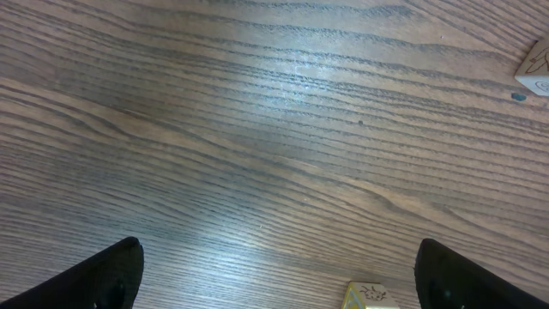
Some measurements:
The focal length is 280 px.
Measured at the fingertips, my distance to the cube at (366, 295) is 16.4 cm.
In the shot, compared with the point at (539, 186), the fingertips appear lower.
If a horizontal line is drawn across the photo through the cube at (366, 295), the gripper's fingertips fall above it.
